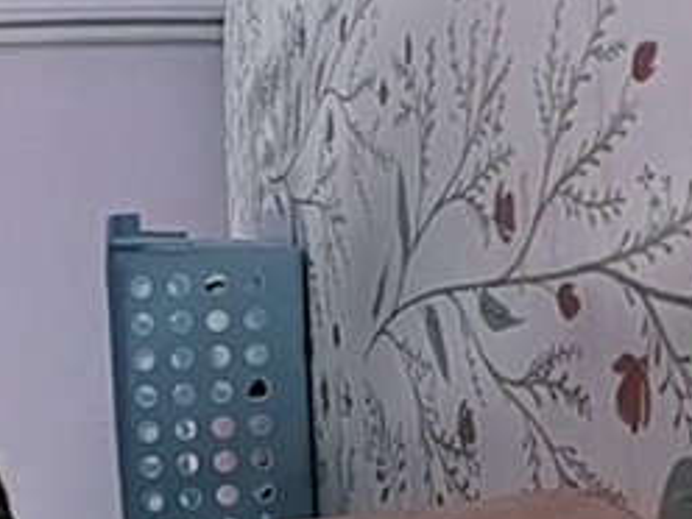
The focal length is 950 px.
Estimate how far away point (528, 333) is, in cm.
17.1
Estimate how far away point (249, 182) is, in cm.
61.4
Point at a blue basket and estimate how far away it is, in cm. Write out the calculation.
Location: (207, 313)
Endpoints: (121, 477), (311, 468)
Apparent span = √((311 - 121)² + (477 - 468)²) = 190 px
Actual span ≈ 8.0 cm
Depth = focal length × actual span / apparent span = 950 × 8.0 / 190 = 40.0 cm
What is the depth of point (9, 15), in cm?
77.8
